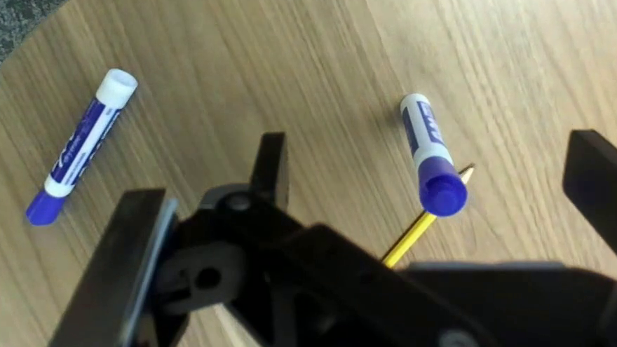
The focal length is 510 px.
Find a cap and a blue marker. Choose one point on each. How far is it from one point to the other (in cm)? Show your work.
Cap: pixel (441, 188), depth ~ 20.9 cm
Blue marker: pixel (120, 83), depth ~ 31.4 cm
Difference across the image ~ 18.0 cm
Depth difference = 31.4 - 20.9 = 10.5 cm
Total distance = sqrt(difference across the image**2 + depth difference**2) = sqrt(18.0**2 + 10.5**2) = 20.8 cm
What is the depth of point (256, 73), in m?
0.322
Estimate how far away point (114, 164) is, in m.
0.341
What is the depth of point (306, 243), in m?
0.094
